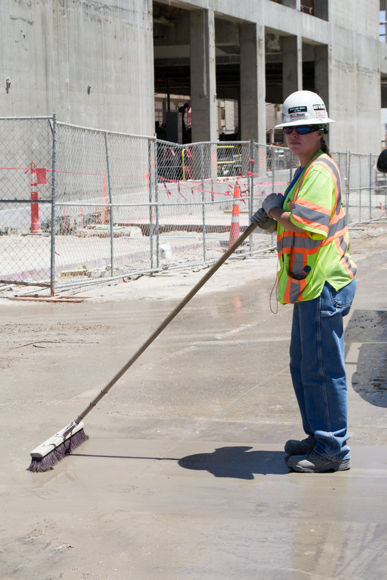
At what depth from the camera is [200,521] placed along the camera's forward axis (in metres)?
2.98

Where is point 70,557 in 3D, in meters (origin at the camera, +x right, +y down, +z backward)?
(-0.50, 1.08, -2.71)

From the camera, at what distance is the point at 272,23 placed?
2633 cm

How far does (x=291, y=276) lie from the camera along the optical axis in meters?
3.42

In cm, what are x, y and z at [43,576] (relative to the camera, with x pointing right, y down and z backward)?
(-58, 111, -258)

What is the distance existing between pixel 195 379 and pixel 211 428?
111 cm

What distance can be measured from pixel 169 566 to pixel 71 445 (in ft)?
4.70

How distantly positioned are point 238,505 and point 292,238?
4.40 ft

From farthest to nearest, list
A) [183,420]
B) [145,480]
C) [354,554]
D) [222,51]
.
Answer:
1. [222,51]
2. [183,420]
3. [145,480]
4. [354,554]

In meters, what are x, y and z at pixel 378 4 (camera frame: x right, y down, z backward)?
(9.74, -15.03, -35.16)

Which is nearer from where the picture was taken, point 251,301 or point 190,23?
point 251,301

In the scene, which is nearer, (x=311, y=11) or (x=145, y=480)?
(x=145, y=480)

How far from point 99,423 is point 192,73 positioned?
2097 centimetres

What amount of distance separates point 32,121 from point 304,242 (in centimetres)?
1334

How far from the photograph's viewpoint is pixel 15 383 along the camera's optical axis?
17.4 ft

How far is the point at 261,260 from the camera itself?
12961 millimetres

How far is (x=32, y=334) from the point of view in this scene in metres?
7.02

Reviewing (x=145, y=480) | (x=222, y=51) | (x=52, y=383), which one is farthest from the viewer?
(x=222, y=51)

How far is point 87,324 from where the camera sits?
24.3 feet

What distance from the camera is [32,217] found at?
48.5ft

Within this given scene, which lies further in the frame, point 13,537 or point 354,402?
point 354,402

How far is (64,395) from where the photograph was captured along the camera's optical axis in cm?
497

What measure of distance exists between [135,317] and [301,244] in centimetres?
453
